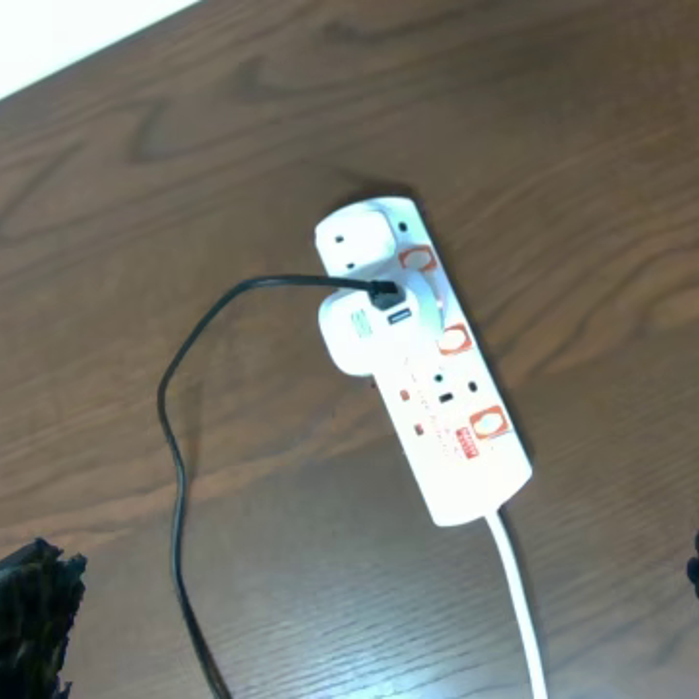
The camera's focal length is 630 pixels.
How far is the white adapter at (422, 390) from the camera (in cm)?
38.6
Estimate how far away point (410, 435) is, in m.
0.38
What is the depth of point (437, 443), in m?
0.38
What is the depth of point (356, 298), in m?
0.36
